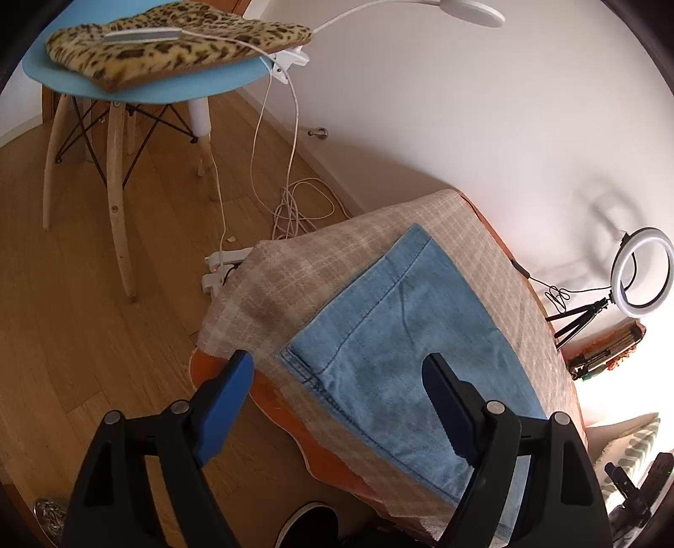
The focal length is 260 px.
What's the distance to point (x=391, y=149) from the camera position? 67.7 centimeters or so.
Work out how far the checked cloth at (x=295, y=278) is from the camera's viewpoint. Its depth is about 19.9 centimeters.
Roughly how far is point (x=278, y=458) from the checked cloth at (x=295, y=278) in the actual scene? Approximately 38.5 centimeters.
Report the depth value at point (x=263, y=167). 74.5 centimeters, roughly.
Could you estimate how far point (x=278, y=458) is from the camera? Estimated at 39.3 centimeters.
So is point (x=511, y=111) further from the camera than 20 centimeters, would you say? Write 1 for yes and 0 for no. 1
